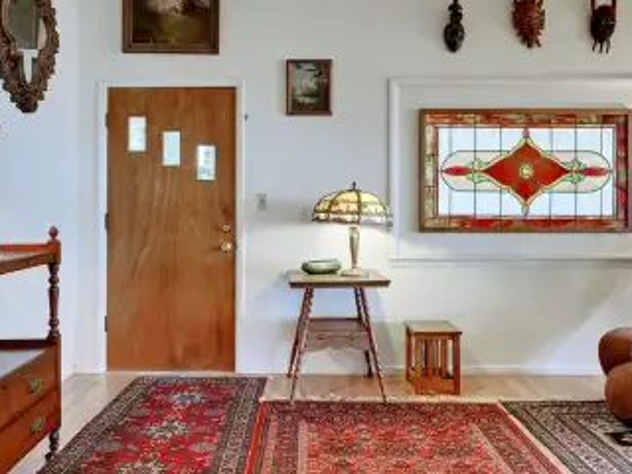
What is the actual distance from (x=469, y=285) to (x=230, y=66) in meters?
2.16

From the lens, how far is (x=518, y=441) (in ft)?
10.7

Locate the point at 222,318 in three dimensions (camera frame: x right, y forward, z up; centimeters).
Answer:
(-62, 439, -53)

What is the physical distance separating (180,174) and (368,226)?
1.29 meters

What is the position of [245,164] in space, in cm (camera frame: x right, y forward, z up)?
(-47, 431, 49)

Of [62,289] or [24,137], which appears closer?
[24,137]

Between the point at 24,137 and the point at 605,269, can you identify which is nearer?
the point at 24,137

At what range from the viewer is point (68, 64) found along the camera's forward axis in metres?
4.14

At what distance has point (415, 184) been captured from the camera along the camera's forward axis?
14.3 ft

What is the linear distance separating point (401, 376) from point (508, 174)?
151cm

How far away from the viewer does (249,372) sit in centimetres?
441

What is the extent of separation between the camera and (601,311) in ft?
14.5

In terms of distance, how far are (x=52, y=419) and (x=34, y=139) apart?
157 cm

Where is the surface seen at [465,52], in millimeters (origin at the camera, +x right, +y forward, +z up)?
(1002, 4277, 1245)

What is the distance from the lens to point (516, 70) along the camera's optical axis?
429 cm

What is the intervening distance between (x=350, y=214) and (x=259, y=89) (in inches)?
43.8

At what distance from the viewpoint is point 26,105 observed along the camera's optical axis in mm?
3468

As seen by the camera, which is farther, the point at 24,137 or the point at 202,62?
the point at 202,62

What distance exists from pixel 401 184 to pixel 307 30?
122 cm

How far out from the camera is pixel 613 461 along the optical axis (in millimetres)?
3024

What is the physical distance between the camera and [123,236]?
4.35 m
